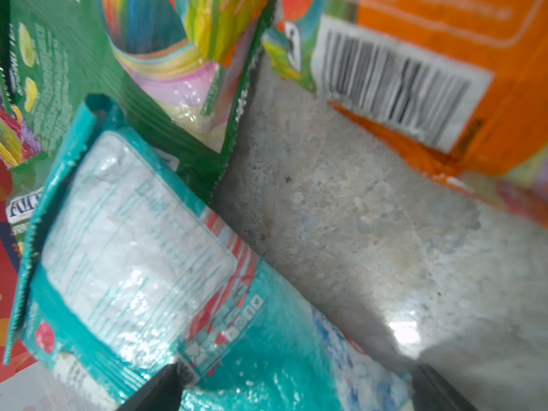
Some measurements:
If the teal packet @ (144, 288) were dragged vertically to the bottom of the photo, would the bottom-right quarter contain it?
no

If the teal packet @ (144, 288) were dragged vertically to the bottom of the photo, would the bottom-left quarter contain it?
yes

